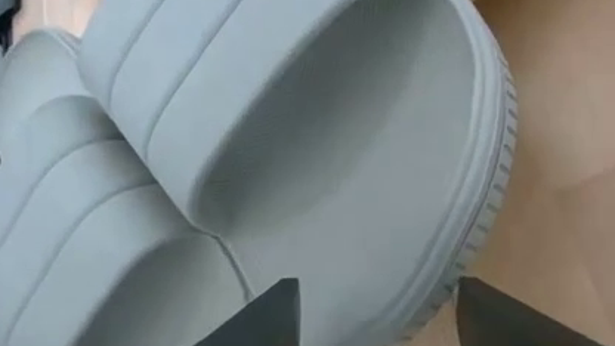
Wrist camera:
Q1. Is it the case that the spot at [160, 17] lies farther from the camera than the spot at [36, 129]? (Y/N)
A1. N

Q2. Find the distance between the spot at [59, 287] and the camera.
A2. I'd say 160 millimetres.

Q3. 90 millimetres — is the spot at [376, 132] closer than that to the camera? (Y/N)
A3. N

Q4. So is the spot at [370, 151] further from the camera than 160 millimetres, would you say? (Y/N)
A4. N

